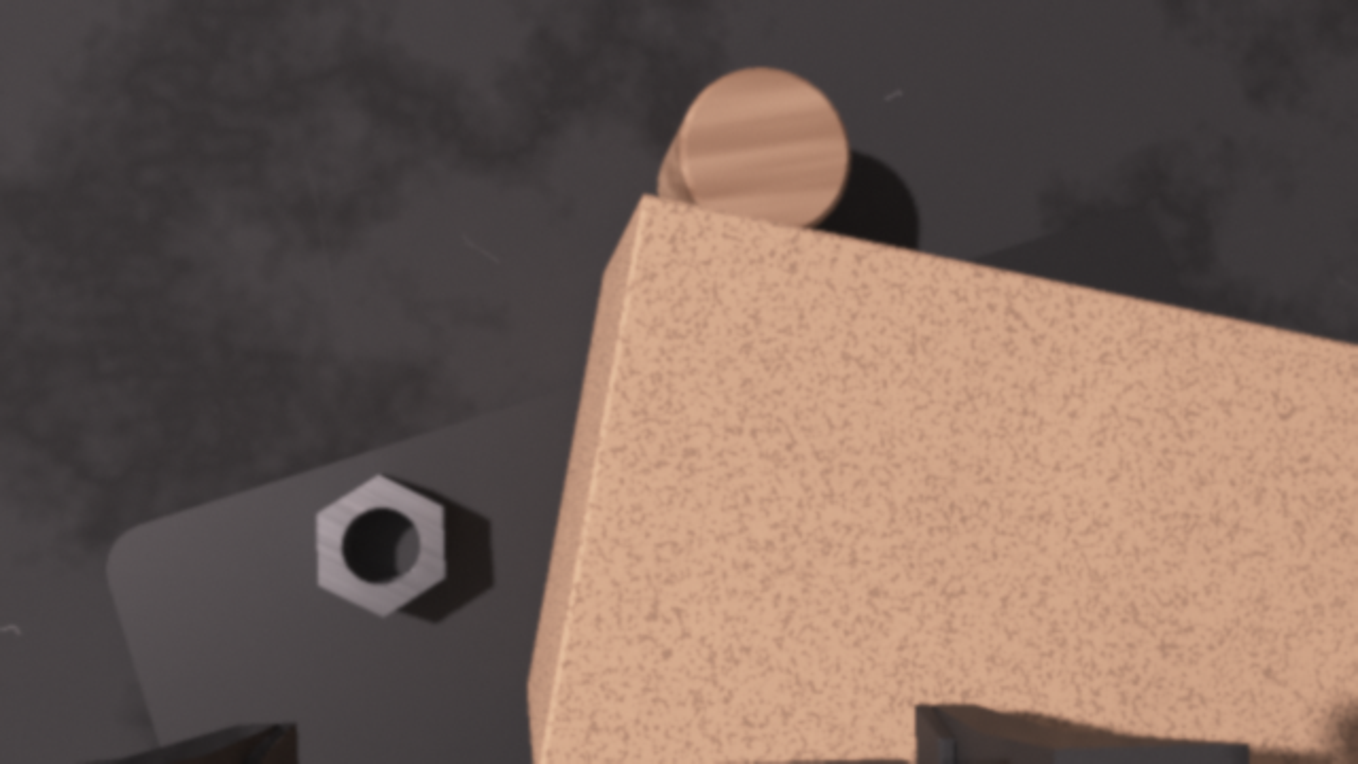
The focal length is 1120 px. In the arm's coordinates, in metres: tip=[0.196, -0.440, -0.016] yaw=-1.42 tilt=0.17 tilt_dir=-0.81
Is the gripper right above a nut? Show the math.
Nut: at (342, 559)
Where the gripper would land: (600, 730)
Offset right in the picture ≈ -0.048 m
Offset up in the picture ≈ 0.022 m
Picture right, in the arm's axes = (cos(yaw), sin(yaw)) = (cos(-1.42), sin(-1.42)) = (0.150, -0.989)
Picture up, in the arm's axes = (-sin(yaw), cos(yaw)) = (0.989, 0.150)
Move = offset right × picture right + offset up × picture up = -0.048 × (0.150, -0.989) + 0.022 × (0.989, 0.150) = (0.015, 0.051) m
Goal = tip + move = (0.196, -0.440) + (0.015, 0.051) = (0.211, -0.389) m
Length of the move = √(0.015² + 0.051²) = 0.053 m
Lined up (within 0.02 m)? 0.053 ≥ 0.02, so no
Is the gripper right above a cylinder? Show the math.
Cylinder: at (760, 149)
Where the gripper would land: (600, 730)
Offset right in the picture ≈ 0.039 m
Offset up in the picture ≈ 0.105 m
Picture right, in the arm's axes = (cos(yaw), sin(yaw)) = (cos(-1.42), sin(-1.42)) = (0.150, -0.989)
Picture up, in the arm's axes = (-sin(yaw), cos(yaw)) = (0.989, 0.150)
Move = offset right × picture right + offset up × picture up = 0.039 × (0.150, -0.989) + 0.105 × (0.989, 0.150) = (0.110, -0.023) m
Goal = tip + move = (0.196, -0.440) + (0.110, -0.023) = (0.306, -0.463) m
Length of the move = √(0.110² + (-0.023)²) = 0.112 m
Lined up (within 0.02 m)? 0.112 ≥ 0.02, so no
